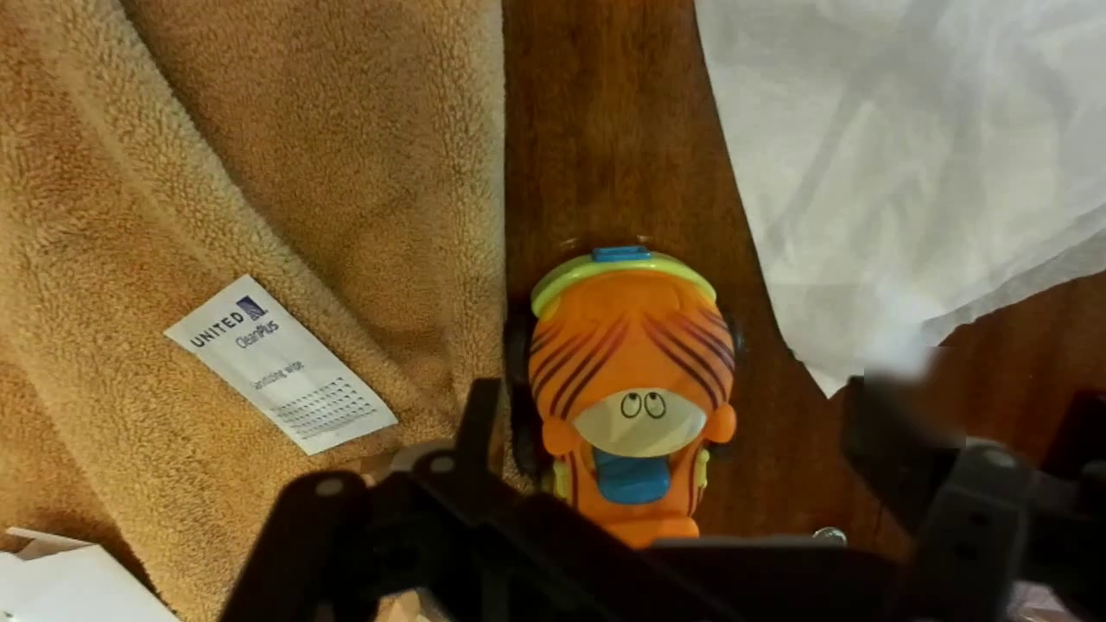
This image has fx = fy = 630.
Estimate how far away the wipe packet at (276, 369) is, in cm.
24.6
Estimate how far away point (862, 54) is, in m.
0.23
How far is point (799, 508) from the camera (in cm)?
32.2
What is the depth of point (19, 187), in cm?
20.6
